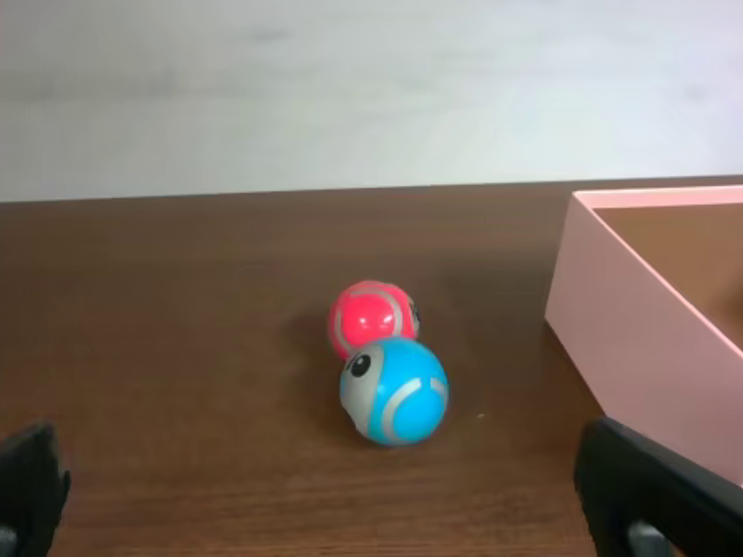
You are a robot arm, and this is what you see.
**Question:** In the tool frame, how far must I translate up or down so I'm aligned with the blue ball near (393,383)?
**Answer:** Down: 10.6 centimetres.

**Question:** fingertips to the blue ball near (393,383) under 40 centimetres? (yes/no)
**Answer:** Yes.

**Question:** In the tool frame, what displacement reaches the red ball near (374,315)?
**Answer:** Right: 3.0 centimetres, down: 10.3 centimetres and forward: 20.9 centimetres.

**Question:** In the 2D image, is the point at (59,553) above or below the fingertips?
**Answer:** Below.

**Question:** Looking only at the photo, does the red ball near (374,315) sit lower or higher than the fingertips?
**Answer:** Higher.

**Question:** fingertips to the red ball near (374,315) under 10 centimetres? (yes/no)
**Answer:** No.

